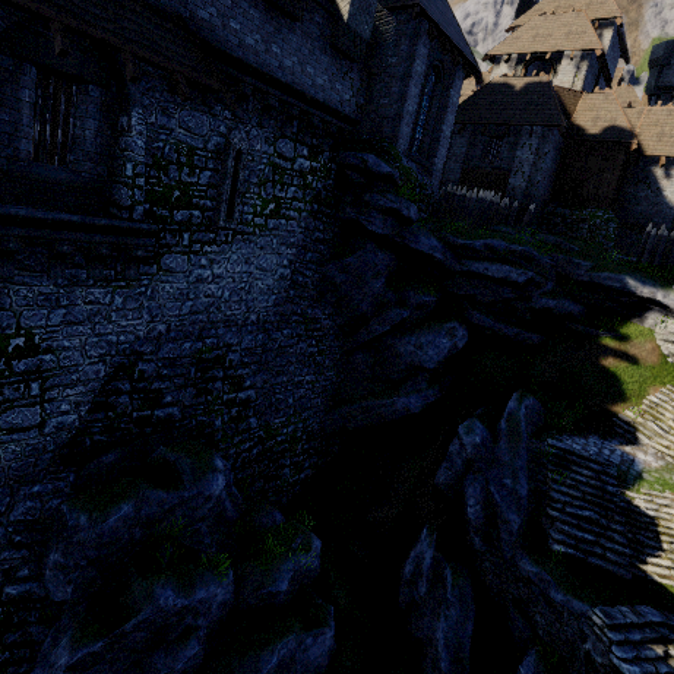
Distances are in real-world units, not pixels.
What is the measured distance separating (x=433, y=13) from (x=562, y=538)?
62.0 feet

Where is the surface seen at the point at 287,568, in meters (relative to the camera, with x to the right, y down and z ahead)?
(-1.45, 6.29, 13.24)

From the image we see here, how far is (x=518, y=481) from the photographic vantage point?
16240mm

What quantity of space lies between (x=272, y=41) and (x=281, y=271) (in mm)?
6710

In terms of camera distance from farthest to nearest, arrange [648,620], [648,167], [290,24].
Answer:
[648,167] → [648,620] → [290,24]

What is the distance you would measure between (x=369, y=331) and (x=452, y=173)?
1488 centimetres

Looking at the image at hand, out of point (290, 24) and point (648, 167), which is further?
point (648, 167)

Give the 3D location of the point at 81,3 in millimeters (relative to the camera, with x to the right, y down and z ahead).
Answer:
(-4499, -5852, 7457)

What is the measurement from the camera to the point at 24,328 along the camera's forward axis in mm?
9253

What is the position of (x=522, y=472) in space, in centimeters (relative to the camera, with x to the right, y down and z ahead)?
(607, 445, 1657)

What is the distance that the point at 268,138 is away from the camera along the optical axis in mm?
13177

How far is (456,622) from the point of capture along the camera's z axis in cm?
1510

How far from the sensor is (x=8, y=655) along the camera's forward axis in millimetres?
10092

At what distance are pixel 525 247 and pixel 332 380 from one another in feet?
33.3

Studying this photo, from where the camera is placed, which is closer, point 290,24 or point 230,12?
point 230,12

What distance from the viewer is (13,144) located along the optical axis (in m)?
8.34

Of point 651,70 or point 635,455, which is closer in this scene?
point 635,455

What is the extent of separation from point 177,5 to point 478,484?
52.7 feet

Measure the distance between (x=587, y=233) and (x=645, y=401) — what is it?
35.6 ft

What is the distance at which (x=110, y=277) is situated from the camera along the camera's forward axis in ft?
34.4

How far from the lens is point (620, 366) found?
2167 centimetres

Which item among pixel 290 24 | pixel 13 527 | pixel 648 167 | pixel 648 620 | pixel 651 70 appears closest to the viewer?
pixel 13 527

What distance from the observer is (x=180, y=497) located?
1119cm
